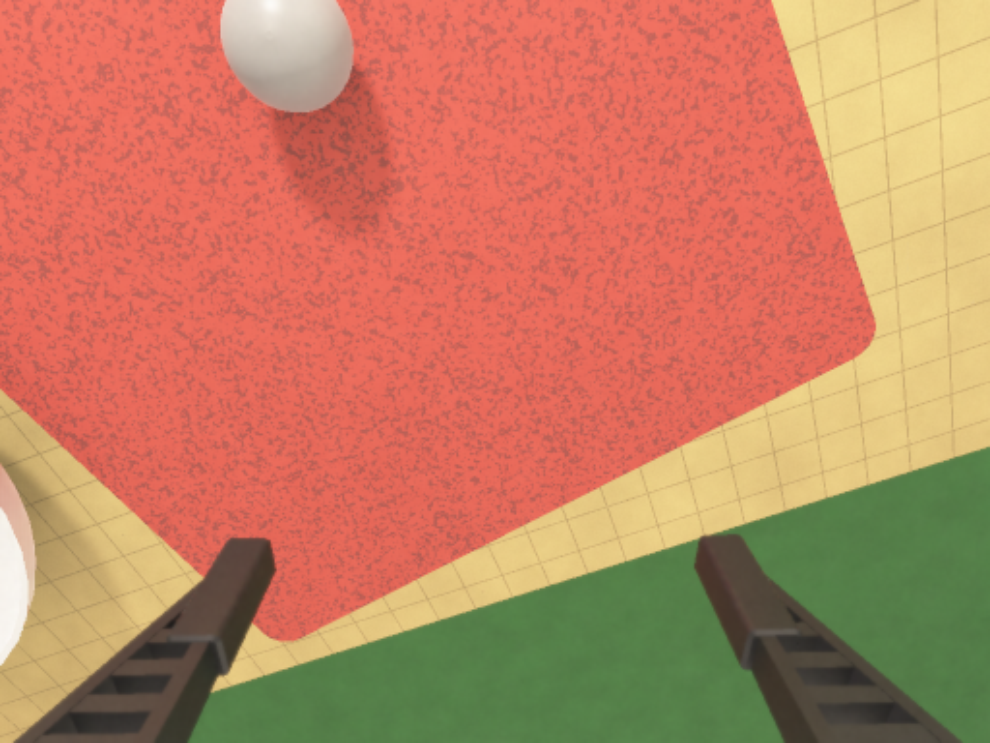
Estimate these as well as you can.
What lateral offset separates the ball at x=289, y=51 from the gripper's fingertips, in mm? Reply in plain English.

To be in line with the ball at x=289, y=51, the fingertips should slide 57 mm left.

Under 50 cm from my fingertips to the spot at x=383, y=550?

yes

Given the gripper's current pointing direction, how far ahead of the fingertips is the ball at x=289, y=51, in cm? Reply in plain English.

The along-axis distance from the fingertips to the ball at x=289, y=51 works out to 11 cm.

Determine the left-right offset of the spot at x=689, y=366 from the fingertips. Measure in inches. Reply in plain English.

The sideways correction needed to align the end effector with the spot at x=689, y=366 is 4 in right.

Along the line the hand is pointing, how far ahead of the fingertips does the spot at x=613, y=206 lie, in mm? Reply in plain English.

The forward offset of the spot at x=613, y=206 from the gripper's fingertips along the approach axis is 157 mm.

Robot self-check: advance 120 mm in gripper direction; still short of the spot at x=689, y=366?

yes

